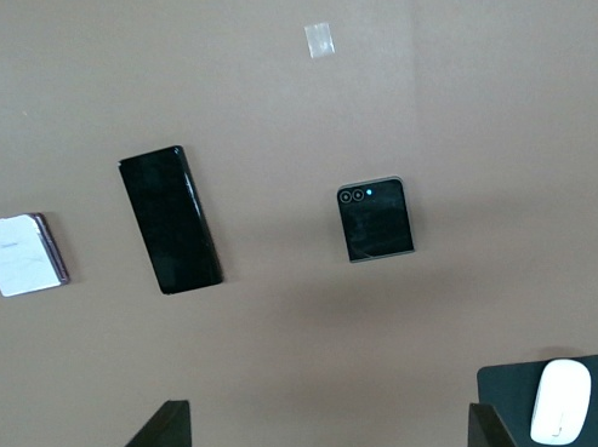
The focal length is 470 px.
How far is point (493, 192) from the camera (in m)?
0.498
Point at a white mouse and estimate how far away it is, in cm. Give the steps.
Pixel: (561, 402)
Edges: (537, 397), (588, 408)
Size in pixels = sqrt((588 - 537)**2 + (408 - 397)**2) = 52 px
Actual size ~ 6.0 cm
Distance from the camera = focal length * actual size / size in pixels = 470 * 6.0 / 52 = 54.2 cm
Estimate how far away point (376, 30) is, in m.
0.463
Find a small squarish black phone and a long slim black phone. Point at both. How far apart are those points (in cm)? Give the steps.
Small squarish black phone: at (374, 221), depth ~ 50.4 cm
Long slim black phone: at (170, 218), depth ~ 51.0 cm
Offset in the image plane ~ 22.1 cm
Depth offset = 51.0 - 50.4 = 0.6 cm
Straight-line distance = sqrt(offset in the image plane**2 + depth offset**2) = sqrt(22.1**2 + 0.6**2) = 22.1 cm
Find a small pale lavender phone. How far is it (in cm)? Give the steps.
Pixel: (18, 256)
Edges: (6, 218), (35, 290)
Size in pixels = sqrt((35 - 6)**2 + (290 - 218)**2) = 78 px
Actual size ~ 8.5 cm
Distance from the camera = focal length * actual size / size in pixels = 470 * 8.5 / 78 = 51.2 cm
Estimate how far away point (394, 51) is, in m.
0.467
